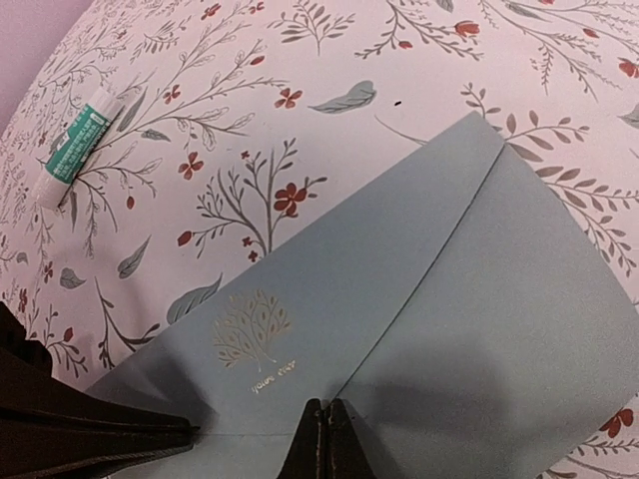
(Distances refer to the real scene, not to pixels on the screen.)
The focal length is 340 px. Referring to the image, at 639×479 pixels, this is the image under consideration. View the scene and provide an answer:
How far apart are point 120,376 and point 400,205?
0.140 meters

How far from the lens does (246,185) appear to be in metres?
0.134

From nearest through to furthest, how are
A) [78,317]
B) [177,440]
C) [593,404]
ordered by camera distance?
[593,404] → [177,440] → [78,317]

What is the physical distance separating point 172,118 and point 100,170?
0.205ft

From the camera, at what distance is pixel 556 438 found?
0.235ft

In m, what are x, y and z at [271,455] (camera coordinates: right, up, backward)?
(-0.017, -0.073, -0.097)

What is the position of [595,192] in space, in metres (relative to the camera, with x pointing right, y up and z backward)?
(0.093, 0.015, -0.088)

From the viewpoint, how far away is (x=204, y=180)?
143 mm

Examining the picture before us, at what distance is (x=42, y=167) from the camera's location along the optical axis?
0.224 meters

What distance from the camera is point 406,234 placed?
106mm

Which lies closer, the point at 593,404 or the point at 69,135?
the point at 593,404

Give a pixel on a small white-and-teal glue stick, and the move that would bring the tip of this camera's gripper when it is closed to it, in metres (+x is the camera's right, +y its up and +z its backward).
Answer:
(75, 145), offset (-0.158, 0.111, -0.080)

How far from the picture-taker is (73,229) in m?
0.173

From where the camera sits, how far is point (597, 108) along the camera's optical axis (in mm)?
94

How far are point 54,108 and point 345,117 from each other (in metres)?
0.322

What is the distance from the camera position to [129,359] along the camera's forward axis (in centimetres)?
12.8

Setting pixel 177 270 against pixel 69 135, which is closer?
pixel 177 270

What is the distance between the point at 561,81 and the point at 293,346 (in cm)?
14.3
